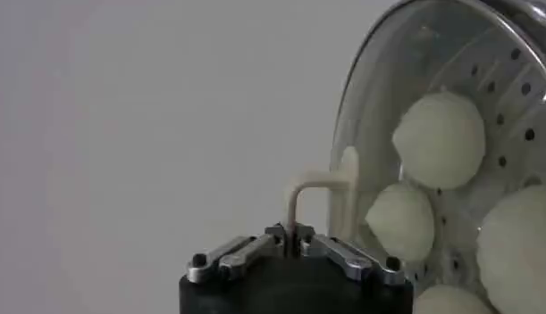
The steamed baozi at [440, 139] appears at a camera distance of 8.0 inches.
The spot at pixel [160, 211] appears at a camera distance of 20.4 inches.
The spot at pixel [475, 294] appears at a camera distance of 8.3 inches.
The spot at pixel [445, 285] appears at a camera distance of 8.9 inches.
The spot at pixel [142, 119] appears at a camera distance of 19.6 inches.
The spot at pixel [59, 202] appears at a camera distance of 20.2 inches.
